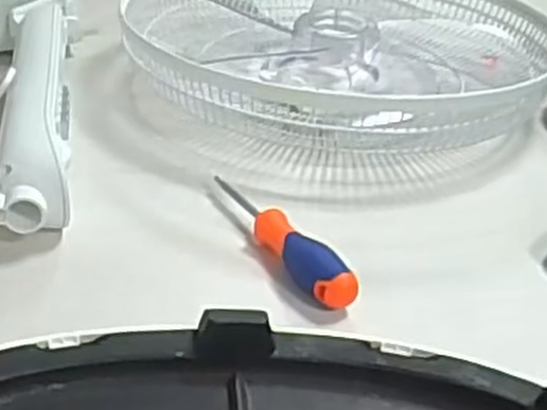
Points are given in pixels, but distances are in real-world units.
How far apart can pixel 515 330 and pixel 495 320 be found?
0.61 inches

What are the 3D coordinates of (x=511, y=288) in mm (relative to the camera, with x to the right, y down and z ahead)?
(179, 64, 658)

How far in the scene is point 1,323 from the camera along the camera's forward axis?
552mm

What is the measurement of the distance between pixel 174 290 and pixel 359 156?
0.987 feet

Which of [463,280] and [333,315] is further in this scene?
[463,280]

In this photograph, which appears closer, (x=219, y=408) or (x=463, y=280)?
(x=219, y=408)

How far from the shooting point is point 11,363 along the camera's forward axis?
0.357 metres

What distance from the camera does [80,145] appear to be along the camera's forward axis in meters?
0.752

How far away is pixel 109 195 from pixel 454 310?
29.0cm

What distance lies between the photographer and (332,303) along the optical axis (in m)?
0.579

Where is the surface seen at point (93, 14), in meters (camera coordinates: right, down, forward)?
(-0.216, -0.230, 0.989)

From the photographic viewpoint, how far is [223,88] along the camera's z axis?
0.836 m

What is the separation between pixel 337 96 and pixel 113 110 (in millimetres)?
226

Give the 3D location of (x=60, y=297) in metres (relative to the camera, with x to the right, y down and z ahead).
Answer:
(-0.152, 0.066, 0.581)

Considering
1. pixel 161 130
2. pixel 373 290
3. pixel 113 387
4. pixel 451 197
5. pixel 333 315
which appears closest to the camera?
pixel 113 387

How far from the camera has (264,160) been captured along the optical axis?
0.794 meters

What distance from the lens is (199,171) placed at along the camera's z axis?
0.749m

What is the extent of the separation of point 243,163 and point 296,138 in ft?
0.341

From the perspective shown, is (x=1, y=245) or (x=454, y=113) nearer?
(x=1, y=245)

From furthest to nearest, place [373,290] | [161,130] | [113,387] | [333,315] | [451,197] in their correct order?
1. [161,130]
2. [451,197]
3. [373,290]
4. [333,315]
5. [113,387]

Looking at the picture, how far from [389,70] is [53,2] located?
0.367 metres

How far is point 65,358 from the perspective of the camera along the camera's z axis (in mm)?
369

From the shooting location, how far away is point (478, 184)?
76.1 centimetres
